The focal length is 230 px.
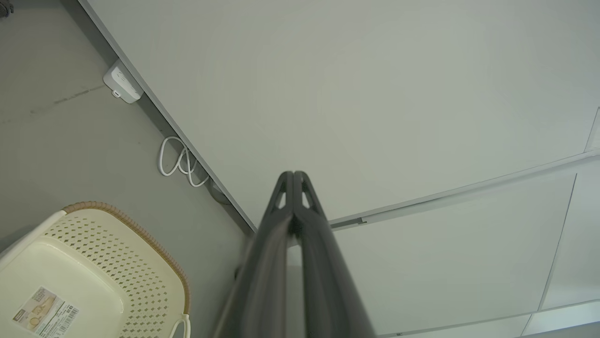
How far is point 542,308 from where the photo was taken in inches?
48.54

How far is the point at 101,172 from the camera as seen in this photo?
513 millimetres

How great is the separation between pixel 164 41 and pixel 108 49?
21.6 centimetres

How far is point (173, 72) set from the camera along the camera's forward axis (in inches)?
23.49

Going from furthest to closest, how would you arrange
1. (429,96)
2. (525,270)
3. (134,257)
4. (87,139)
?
(525,270) → (429,96) → (87,139) → (134,257)

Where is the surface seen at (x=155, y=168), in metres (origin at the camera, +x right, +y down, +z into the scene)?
(-0.415, 0.020, 0.659)

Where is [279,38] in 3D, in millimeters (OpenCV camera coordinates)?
(-47, -294, 548)

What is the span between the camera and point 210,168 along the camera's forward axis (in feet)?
2.532

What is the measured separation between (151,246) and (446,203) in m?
0.907

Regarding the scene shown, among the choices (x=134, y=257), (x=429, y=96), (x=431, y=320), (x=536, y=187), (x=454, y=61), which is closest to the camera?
(x=134, y=257)

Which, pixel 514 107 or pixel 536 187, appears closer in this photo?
pixel 514 107

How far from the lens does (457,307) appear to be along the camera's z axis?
1.241 metres

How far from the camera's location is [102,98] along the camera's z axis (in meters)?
0.568

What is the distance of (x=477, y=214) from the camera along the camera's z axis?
0.845 meters

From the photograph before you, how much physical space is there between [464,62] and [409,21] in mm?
180

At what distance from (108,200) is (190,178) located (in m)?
0.277

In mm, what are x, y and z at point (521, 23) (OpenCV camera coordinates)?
(517, -320, 500)

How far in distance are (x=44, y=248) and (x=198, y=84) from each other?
0.464 m

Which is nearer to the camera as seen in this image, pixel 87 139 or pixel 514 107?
pixel 87 139

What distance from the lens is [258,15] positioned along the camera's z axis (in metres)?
0.522

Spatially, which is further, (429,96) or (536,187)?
(536,187)

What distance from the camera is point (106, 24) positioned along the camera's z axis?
536 millimetres

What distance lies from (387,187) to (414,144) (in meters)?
0.175
